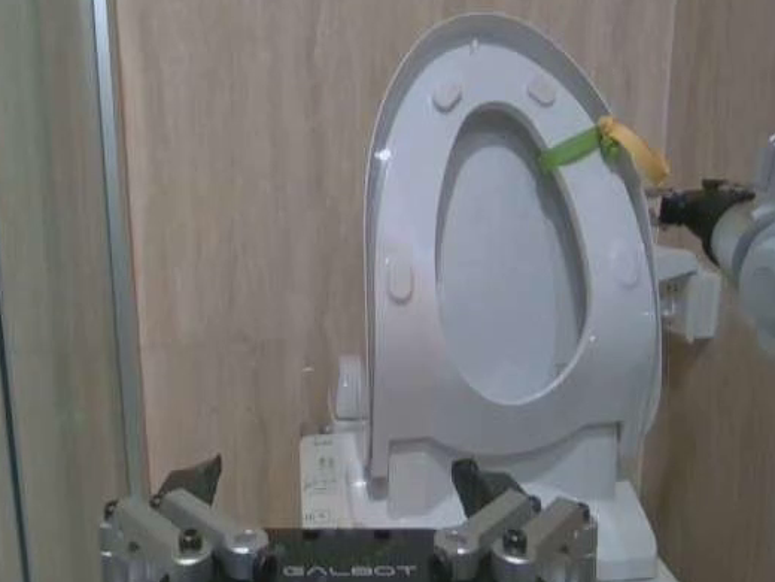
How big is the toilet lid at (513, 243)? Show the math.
Physical size ~ 36.0 cm
Endpoints: (366, 247), (650, 240)
Apparent size = sqrt((650 - 366)**2 + (247 - 240)**2) = 284 px
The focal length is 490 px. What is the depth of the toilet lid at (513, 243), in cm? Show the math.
Distance from the camera = focal length * physical size / apparent size = 490 * 36.0 / 284 = 62.1 cm
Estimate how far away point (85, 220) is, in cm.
81.0
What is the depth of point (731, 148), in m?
0.807
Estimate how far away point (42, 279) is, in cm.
67.0
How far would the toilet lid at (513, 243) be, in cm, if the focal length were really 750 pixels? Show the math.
Distance from the camera = focal length * physical size / apparent size = 750 * 36.0 / 284 = 95.1 cm
